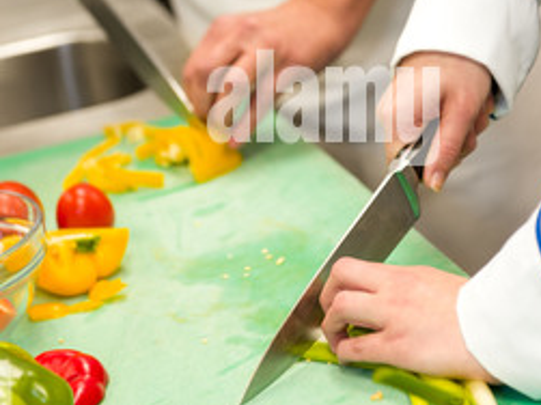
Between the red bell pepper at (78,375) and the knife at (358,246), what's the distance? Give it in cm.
Roughly 21 cm

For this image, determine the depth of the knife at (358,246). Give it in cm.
Roughly 134 cm

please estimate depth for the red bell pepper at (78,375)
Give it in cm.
Roughly 132 cm

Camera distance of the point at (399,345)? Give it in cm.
Roughly 127 cm

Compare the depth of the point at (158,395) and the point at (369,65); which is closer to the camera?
The point at (158,395)

